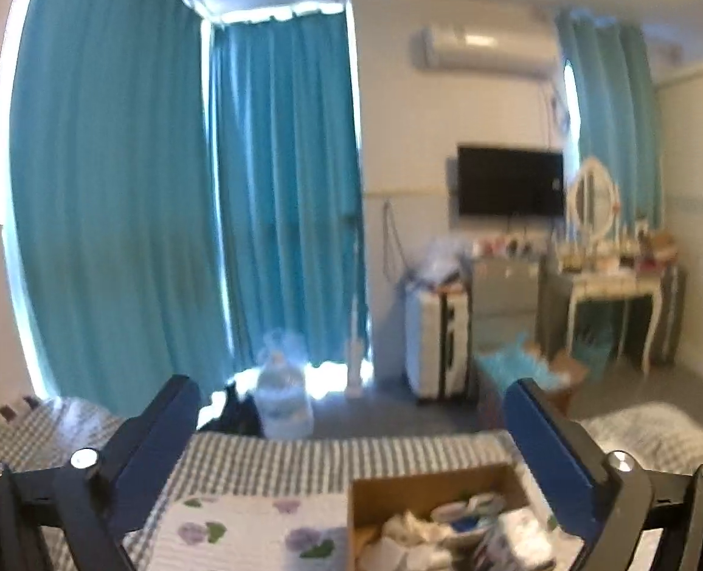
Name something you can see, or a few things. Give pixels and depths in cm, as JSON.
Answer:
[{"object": "brown cardboard box", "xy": [370, 492], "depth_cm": 43.0}]

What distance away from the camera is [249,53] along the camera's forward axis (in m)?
2.024

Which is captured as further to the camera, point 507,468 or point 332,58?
point 332,58

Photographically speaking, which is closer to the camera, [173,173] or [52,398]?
[52,398]

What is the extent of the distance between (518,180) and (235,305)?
1919 mm

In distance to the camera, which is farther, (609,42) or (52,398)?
(609,42)

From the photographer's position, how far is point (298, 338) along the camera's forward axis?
2.242 m

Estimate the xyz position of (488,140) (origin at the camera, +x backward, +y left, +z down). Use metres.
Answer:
(-2.049, -0.830, -0.877)

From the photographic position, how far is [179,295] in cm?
171.9

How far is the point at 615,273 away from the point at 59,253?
2.623 meters

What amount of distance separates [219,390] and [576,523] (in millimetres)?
2260

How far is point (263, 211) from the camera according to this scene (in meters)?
2.242

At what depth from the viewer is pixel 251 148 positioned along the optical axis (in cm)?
215.6

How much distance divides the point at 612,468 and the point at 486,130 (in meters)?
2.334

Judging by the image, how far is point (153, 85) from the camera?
1394mm

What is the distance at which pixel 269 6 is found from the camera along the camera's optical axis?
1914mm

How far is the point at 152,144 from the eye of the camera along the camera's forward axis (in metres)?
1.447

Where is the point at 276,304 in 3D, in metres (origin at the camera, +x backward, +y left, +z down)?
(-2.358, 0.477, 0.123)
